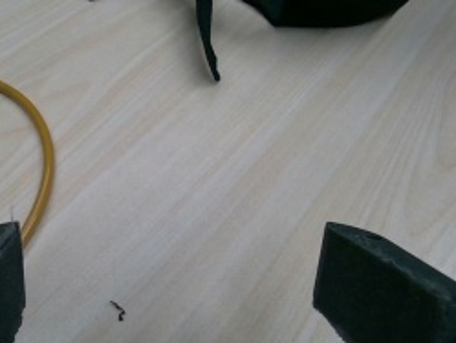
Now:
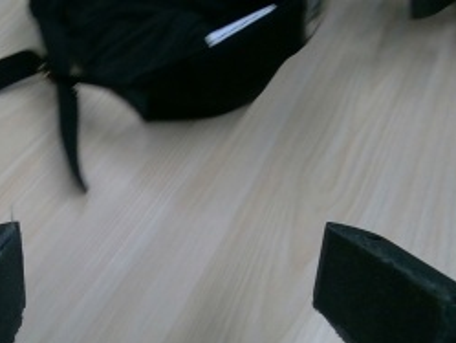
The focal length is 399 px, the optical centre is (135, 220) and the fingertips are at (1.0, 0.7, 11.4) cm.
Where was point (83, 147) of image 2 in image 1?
[213, 43]
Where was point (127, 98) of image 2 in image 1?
[254, 5]
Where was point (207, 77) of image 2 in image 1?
out of view
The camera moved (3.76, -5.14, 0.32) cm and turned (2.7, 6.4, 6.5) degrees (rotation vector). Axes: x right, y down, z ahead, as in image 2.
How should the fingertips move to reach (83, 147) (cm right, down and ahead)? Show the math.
Match in image 1: (213, 43)
Lens distortion: small
Corrected for the turn = (213, 43) rotated by (-2.7, -6.4, -6.5) degrees = (148, 62)
Shift in y = 62 - 147 = -85 px
Pixels from centre = 62 - 220 = -158 px
Depth = (focal length * move down - pixels from centre * move ahead) / shift = (399 * (-5.14) - (-158) * 0.32) / (-85) = (-2050.86 - (-50.56)) / (-85) = -2000.3 / (-85) = 23.5 cm
Right of the camera = (x - centre x) * depth / focal length = (83 - 135) * 23.5 / 399 = -3.1 cm
Down from the camera = (y - centre y) * depth / focal length = (147 - 220) * 23.5 / 399 = -4.3 cm
Offset = (right, down, depth) - fingertips = (-3.1, -4.3, 23.5) - (1.0, 0.7, 11.4) = (-4.1, -5.0, 12.1) cm
Between the fingers? no
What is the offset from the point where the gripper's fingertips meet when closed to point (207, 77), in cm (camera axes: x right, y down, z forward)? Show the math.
Match in image 1: out of view, so can't triangulate
Depth by eye: about 20.5 cm
Right of the camera = (x - centre x) * depth / focal length = (207 - 135) * 20.5 / 399 = 3.7 cm
Down from the camera = (y - centre y) * depth / focal length = (77 - 220) * 20.5 / 399 = -7.3 cm
Offset = (right, down, depth) - fingertips = (3.7, -7.3, 20.5) - (1.0, 0.7, 11.4) = (2.7, -8.0, 9.1) cm
Between the fingers? no
